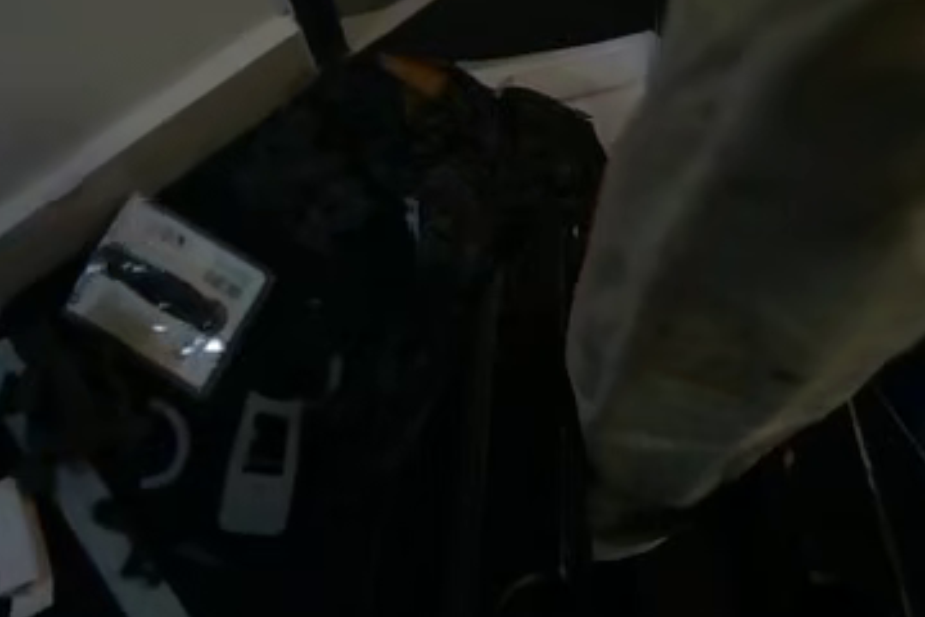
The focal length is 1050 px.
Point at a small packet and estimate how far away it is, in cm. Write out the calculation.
Location: (168, 289)
Edges: (97, 249), (235, 335)
Span in pixels = √((235 - 97)² + (335 - 249)²) = 163 px
True span ≈ 11.6 cm
Distance = focal length · true span / span in pixels = 1050 · 11.6 / 163 = 74.7 cm
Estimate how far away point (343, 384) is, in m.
0.697
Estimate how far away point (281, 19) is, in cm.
77.1
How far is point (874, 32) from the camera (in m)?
0.048
